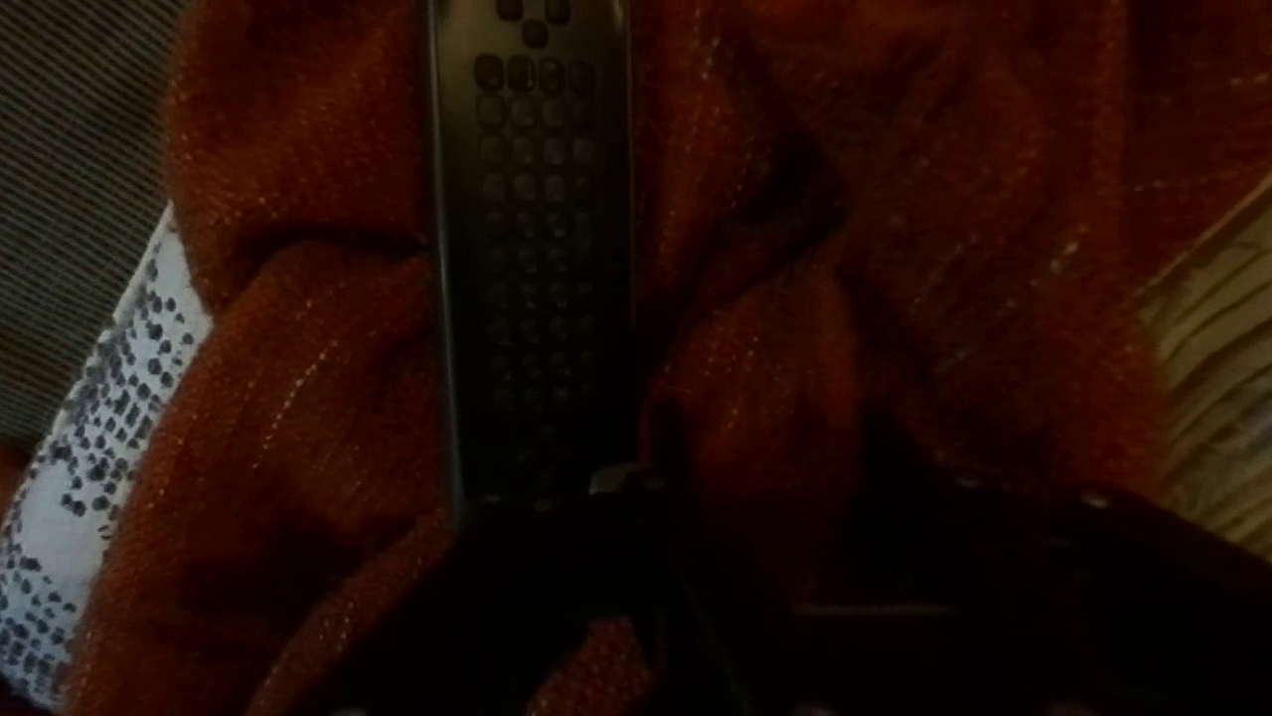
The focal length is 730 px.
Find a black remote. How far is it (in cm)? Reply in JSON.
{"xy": [528, 83], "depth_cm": 15.6}
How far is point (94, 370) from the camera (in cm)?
27.2
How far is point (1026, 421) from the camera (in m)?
0.147
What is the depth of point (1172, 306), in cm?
18.0
